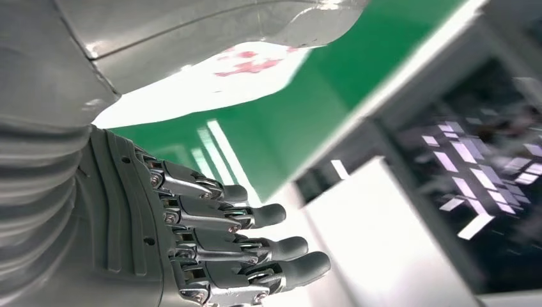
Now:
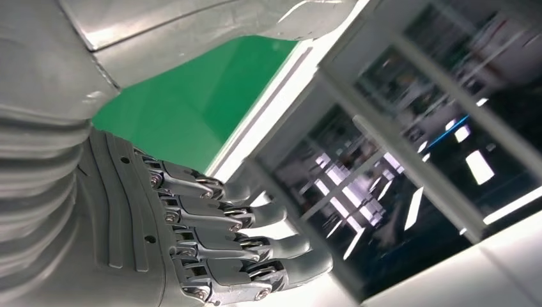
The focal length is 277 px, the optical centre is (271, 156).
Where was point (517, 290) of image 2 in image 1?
out of view
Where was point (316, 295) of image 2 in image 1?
[419, 272]
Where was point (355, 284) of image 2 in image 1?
[473, 275]
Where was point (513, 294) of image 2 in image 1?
out of view
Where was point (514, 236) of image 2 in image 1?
out of view
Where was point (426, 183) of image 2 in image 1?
out of view
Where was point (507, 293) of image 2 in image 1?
out of view
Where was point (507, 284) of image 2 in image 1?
out of view
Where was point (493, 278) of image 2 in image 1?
out of view
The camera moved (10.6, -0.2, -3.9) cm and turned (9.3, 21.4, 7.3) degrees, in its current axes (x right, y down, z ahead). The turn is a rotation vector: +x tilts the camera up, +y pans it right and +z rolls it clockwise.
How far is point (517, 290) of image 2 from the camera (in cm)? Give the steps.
Same point in image 1: out of view, so can't triangulate
Depth ≈ 208.2 cm
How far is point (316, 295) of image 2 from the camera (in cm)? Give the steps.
Same point in image 1: (419, 272)
Lens distortion: small
Without the rotation = (419, 272) rotated by (-9.3, -21.4, -7.3) degrees = (325, 297)
Disparity in x = 325 − 316 = 9 px, too small to triangulate
Depth ≈ 302.2 cm
